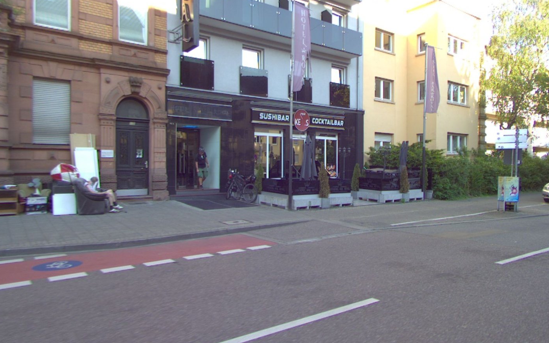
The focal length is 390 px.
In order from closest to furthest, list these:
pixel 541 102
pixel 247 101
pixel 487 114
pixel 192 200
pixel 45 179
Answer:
1. pixel 45 179
2. pixel 192 200
3. pixel 247 101
4. pixel 541 102
5. pixel 487 114

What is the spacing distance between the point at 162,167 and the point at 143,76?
3327mm

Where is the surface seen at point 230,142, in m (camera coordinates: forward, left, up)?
(16.54, 1.86, 1.21)

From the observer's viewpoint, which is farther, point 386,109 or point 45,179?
point 386,109

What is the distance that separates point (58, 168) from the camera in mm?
11775

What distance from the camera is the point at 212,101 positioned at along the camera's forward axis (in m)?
16.0

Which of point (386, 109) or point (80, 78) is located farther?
point (386, 109)

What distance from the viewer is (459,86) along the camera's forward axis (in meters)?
24.0

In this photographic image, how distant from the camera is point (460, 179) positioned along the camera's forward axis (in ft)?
62.6

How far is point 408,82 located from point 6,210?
70.0ft

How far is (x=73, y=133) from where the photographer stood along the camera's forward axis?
13.0 m

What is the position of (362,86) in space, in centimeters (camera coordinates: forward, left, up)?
(2139, -487, 452)

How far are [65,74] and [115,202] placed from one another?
15.2 feet

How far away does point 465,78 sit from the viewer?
24.0m

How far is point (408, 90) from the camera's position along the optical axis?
23.8 meters

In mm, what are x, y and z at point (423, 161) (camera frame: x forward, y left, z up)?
(18971, -7253, 475)

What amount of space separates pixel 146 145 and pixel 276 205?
5457 mm

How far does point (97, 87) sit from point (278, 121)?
7.76 m

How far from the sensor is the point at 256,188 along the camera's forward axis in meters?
14.8

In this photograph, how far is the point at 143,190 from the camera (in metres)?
14.7

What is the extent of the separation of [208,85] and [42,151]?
21.1ft

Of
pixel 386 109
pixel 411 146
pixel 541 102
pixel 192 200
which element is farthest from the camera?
pixel 541 102

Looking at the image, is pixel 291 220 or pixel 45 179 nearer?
pixel 291 220
